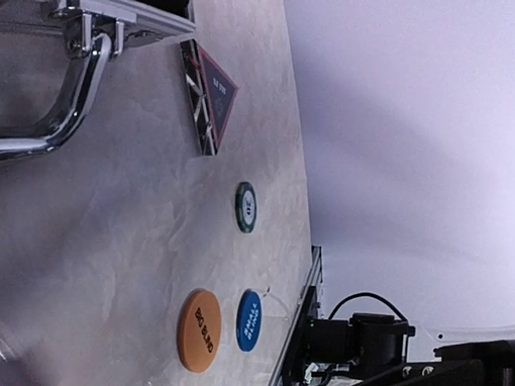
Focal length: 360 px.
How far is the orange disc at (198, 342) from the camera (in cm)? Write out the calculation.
Physical size ≈ 4.8 cm
Edges: (197, 372), (201, 290)
Apparent size = √((201 - 197)² + (372 - 290)²) = 82 px
Depth = focal length × physical size / apparent size = 360 × 4.8 / 82 = 21.1 cm
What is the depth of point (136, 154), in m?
0.149
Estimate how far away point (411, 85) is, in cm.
47.9
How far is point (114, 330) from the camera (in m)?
0.136
